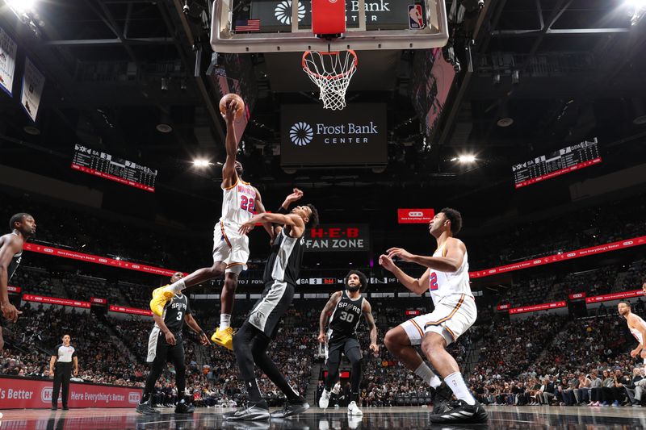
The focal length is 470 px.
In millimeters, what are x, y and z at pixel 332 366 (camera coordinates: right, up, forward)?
(144, -2359, 7344)

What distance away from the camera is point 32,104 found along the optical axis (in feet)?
35.6

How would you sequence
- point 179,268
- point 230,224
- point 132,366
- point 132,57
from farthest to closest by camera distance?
point 179,268 > point 132,366 > point 132,57 > point 230,224

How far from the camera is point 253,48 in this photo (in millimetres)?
5914

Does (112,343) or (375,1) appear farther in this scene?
(112,343)

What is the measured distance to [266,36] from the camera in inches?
232

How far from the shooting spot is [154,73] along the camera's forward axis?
41.2 ft

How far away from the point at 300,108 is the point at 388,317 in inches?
820

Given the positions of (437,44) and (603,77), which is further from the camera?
(603,77)

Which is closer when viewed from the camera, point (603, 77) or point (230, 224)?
point (230, 224)

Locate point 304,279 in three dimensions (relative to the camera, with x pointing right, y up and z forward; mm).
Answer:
(-1209, -4300, 31453)

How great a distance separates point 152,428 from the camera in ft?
10.9

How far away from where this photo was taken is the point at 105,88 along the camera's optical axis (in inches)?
522

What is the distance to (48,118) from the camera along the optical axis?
57.3 feet

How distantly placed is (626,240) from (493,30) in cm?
1746

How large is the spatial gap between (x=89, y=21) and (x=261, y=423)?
12.4 metres

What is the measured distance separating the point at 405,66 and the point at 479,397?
1356 cm

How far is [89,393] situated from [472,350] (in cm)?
2143

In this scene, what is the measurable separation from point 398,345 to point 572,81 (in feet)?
37.9

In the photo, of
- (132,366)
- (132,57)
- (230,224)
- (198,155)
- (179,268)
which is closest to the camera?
(230,224)

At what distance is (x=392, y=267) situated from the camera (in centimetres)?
434

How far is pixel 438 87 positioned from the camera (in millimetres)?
9938

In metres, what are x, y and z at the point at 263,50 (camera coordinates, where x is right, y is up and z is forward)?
(-0.75, 2.08, 5.98)
